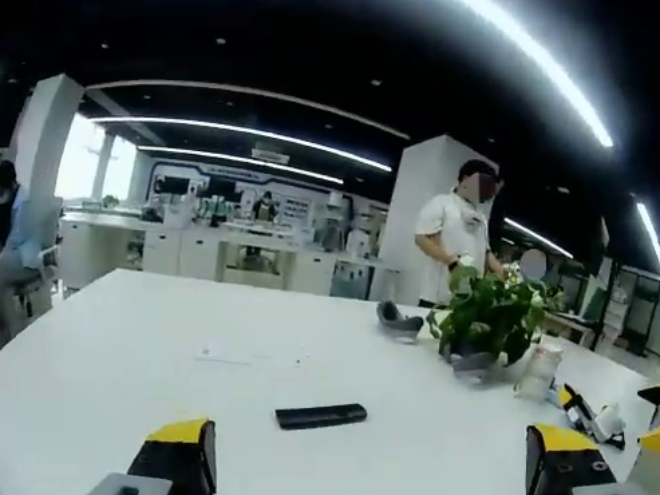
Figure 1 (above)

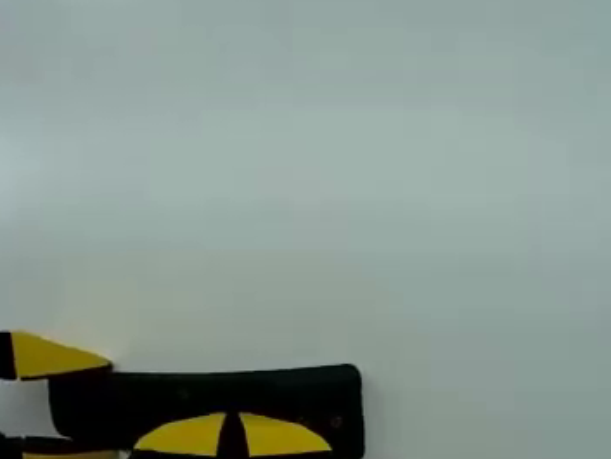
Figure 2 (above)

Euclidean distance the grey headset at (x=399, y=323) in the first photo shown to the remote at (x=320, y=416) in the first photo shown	0.501 meters
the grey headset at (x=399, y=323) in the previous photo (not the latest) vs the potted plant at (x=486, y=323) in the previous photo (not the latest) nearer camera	the potted plant
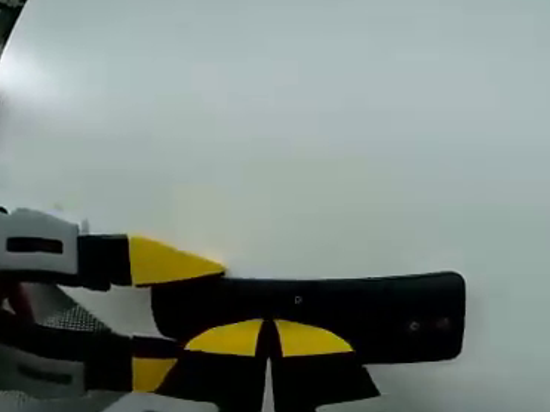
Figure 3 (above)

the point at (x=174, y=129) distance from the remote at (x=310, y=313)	0.128 meters
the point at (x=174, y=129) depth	0.177 meters
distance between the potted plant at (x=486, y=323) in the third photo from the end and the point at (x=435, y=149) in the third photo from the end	2.850 meters
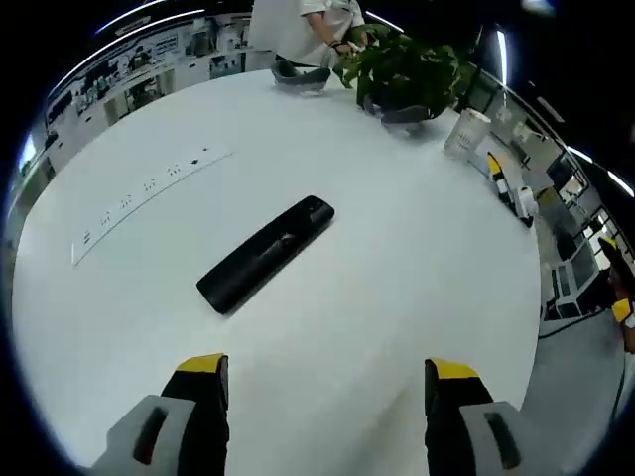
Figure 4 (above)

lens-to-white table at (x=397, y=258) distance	0.218 meters
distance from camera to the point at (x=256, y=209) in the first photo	5.551 meters
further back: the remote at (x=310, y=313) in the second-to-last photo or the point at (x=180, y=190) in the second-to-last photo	the point at (x=180, y=190) in the second-to-last photo
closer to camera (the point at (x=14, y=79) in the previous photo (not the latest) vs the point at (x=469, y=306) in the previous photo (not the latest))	the point at (x=469, y=306) in the previous photo (not the latest)
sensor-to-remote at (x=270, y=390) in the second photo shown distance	0.117 meters
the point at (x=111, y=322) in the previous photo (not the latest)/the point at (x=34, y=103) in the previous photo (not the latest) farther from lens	the point at (x=34, y=103) in the previous photo (not the latest)
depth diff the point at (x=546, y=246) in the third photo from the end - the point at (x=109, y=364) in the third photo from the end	-0.021 meters
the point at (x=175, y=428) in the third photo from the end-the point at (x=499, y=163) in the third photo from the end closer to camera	the point at (x=175, y=428) in the third photo from the end
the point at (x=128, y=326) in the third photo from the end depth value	0.150 meters
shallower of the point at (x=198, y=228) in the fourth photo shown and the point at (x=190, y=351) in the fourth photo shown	the point at (x=190, y=351) in the fourth photo shown
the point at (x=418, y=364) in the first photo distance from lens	0.657 meters
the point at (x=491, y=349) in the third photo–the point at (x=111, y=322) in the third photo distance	0.225 meters
